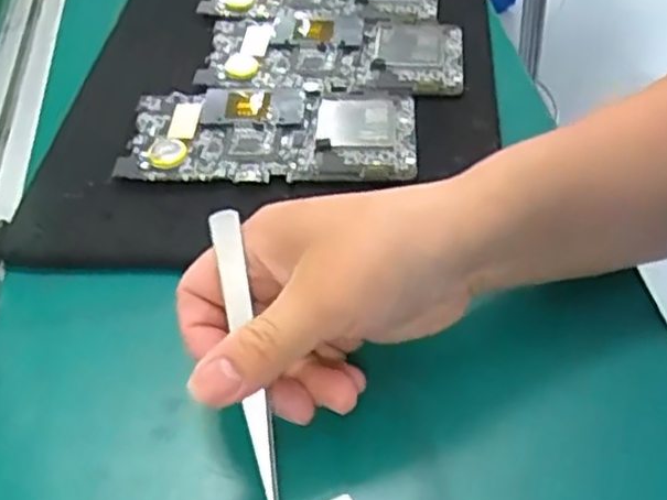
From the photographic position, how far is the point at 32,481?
0.316 meters

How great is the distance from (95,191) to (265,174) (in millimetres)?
88

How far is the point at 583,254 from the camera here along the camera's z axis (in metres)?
0.315

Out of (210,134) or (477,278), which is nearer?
(477,278)

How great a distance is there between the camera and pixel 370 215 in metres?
0.286

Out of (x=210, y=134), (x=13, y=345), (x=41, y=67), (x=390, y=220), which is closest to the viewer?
(x=390, y=220)

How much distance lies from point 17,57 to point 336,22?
0.681 feet

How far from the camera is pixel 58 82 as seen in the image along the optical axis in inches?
19.02

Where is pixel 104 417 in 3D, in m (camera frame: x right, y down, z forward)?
(-0.097, 0.071, 0.334)

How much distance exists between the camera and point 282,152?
0.408m

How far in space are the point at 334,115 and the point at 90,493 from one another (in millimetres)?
227

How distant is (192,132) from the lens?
0.417 metres

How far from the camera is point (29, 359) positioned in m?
0.353

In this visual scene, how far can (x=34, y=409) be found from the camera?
33.8 centimetres

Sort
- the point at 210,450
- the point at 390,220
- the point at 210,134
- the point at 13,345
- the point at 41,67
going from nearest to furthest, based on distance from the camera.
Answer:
the point at 390,220, the point at 210,450, the point at 13,345, the point at 210,134, the point at 41,67

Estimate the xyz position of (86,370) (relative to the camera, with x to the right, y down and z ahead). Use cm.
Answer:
(-10.9, 5.3, 35.0)

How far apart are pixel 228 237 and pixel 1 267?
5.93 inches

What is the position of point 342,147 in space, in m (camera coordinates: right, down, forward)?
(0.005, -0.054, 0.408)

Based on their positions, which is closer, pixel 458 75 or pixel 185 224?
pixel 185 224

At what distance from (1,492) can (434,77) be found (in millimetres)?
302

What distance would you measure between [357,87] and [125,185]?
0.463 ft

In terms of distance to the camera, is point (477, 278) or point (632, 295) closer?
point (477, 278)

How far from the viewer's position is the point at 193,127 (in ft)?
1.374
